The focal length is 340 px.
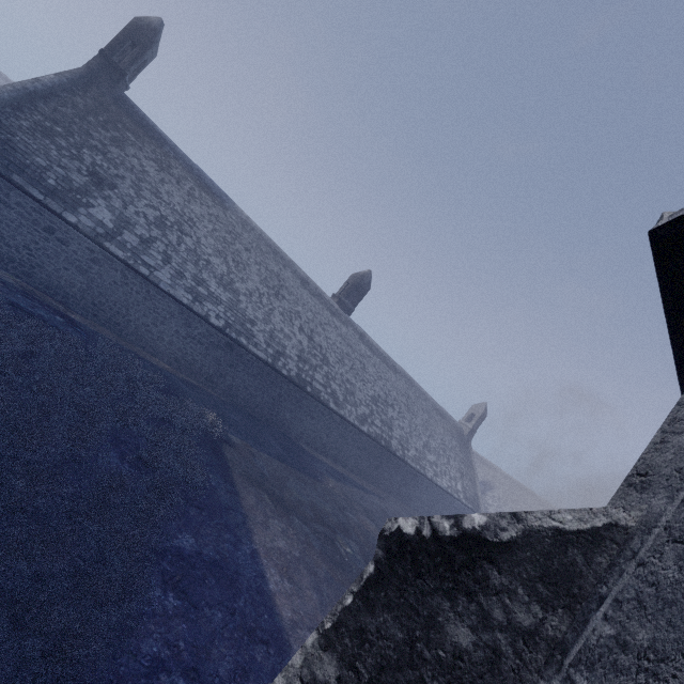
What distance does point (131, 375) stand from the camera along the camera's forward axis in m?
12.1

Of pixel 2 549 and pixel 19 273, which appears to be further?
pixel 19 273

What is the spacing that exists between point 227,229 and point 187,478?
15604 mm

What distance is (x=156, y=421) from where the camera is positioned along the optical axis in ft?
35.4

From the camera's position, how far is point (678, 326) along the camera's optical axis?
11.4 ft

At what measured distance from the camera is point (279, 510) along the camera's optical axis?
11406 mm

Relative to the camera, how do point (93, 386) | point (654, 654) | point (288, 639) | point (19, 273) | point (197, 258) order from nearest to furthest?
point (654, 654) → point (288, 639) → point (93, 386) → point (19, 273) → point (197, 258)

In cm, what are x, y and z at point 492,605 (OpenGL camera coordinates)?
(92, -161, -210)

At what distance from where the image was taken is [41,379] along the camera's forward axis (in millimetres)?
7992

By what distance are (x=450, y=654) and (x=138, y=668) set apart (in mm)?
4834

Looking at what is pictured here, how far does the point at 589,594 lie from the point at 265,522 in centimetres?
978

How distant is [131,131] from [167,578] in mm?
19923

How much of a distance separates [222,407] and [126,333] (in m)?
5.40

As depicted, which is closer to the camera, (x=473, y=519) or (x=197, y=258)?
(x=473, y=519)

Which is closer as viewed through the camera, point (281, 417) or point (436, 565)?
point (436, 565)

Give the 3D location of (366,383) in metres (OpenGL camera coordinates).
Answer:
(1.85, -3.17, -26.38)

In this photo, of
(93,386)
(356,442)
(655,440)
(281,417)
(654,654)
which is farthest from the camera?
(356,442)

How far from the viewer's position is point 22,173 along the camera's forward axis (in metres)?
12.5

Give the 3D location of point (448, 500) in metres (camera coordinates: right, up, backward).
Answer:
(9.62, -14.36, -30.94)

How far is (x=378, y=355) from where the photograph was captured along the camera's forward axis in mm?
30219

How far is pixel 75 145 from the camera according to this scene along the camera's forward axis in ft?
47.6

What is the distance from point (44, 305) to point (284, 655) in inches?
537

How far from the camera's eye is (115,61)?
17.5 metres
